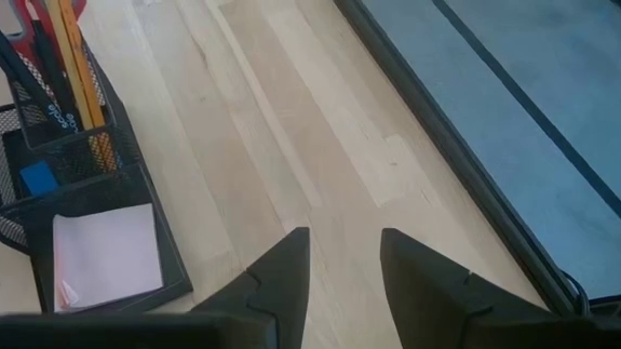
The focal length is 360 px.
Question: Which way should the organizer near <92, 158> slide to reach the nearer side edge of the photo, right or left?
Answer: Left

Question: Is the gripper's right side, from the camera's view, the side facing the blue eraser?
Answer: No

